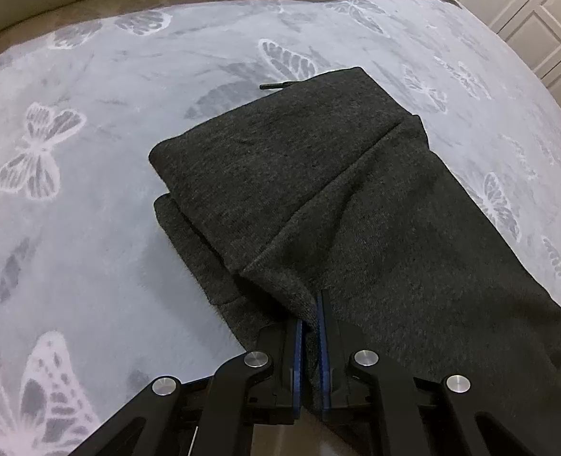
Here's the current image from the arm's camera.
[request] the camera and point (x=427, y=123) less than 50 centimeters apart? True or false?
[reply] True
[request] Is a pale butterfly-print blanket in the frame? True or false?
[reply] True
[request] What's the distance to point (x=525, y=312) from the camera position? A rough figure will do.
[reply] 15 centimeters
